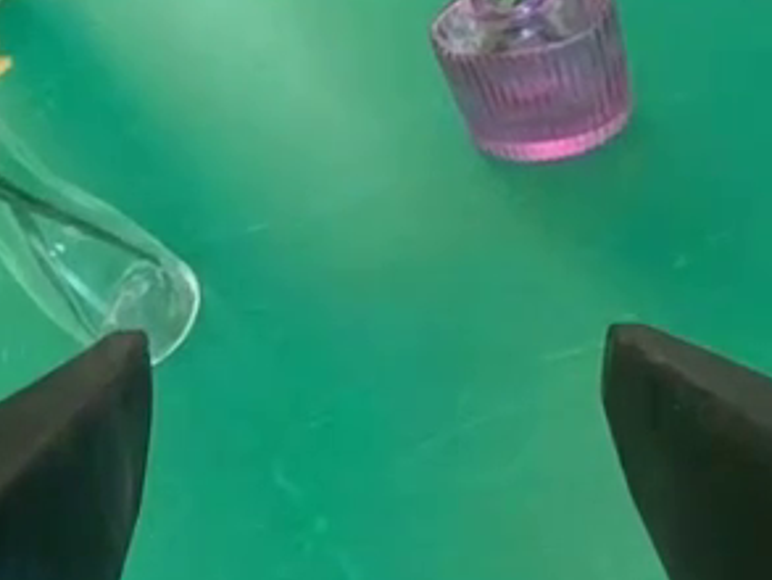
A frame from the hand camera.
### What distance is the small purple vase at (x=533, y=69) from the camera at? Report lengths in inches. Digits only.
12.6

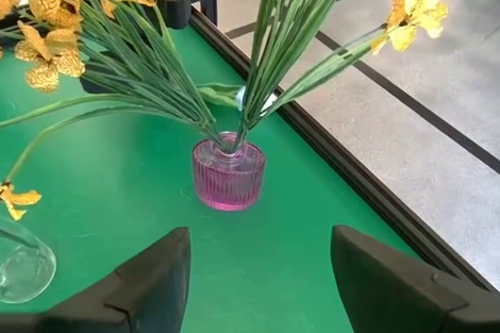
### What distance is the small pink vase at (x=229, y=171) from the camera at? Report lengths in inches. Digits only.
12.6

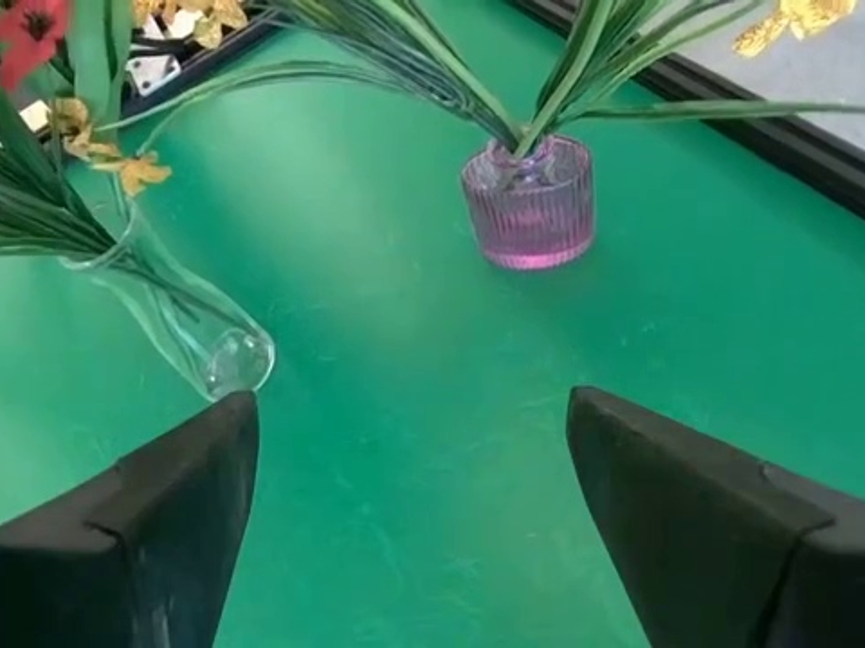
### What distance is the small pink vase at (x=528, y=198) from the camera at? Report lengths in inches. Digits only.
12.4

